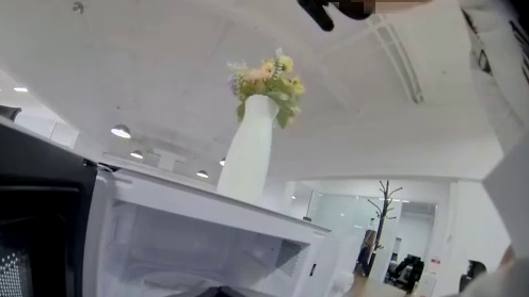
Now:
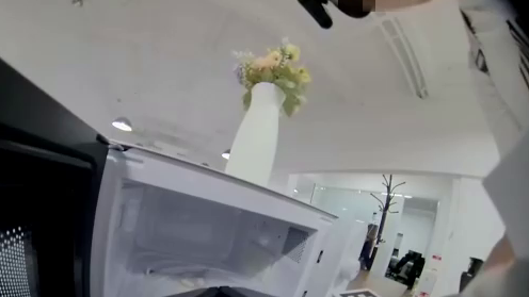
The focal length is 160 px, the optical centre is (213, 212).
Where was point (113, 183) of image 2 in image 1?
[103, 203]
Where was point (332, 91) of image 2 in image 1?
[328, 98]
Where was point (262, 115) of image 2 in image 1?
[255, 128]
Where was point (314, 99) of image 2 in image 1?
[309, 109]
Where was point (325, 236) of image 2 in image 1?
[318, 250]
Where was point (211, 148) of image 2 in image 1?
[210, 155]
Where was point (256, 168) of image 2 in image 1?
[249, 181]
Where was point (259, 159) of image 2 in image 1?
[252, 172]
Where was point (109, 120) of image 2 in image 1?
[108, 127]
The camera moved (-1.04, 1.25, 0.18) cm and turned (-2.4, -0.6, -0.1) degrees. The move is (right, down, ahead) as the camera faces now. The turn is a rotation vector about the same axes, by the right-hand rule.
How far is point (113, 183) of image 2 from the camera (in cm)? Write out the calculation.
Same point in image 1: (103, 203)
Lens distortion: too large to triangulate
Depth by eye ≈ 13.3 cm
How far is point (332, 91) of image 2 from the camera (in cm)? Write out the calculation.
Same point in image 1: (328, 98)
Lens distortion: too large to triangulate
Depth by eye ≈ 216.2 cm
